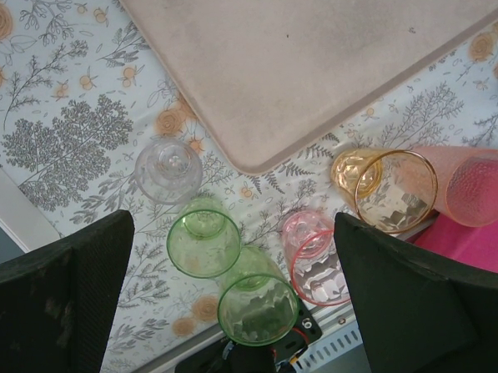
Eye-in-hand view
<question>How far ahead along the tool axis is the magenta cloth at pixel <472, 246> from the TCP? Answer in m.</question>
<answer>0.101</answer>
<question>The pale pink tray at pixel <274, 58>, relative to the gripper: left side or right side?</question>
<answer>right</answer>
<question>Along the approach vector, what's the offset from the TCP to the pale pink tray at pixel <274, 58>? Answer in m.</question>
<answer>0.247</answer>
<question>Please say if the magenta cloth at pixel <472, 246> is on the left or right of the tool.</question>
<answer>right</answer>
